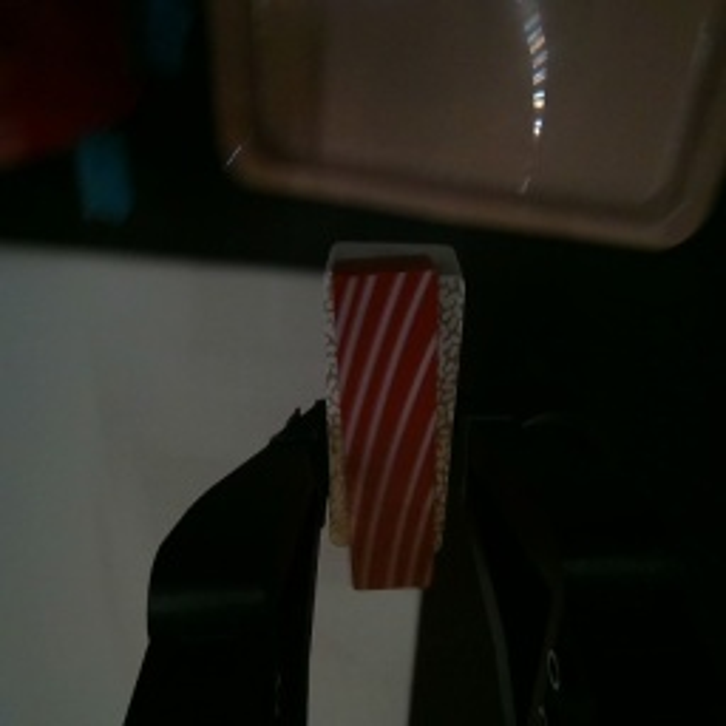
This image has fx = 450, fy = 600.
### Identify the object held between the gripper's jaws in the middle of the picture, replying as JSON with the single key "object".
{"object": "piece of nigiri sushi, likely a toy"}

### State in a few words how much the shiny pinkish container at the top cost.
Can't tell from the photo

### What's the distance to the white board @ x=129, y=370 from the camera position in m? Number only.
0.225

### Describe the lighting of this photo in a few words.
Very dim and underexposed

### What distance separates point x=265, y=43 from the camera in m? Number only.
0.179

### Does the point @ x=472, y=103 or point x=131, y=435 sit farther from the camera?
point x=131, y=435

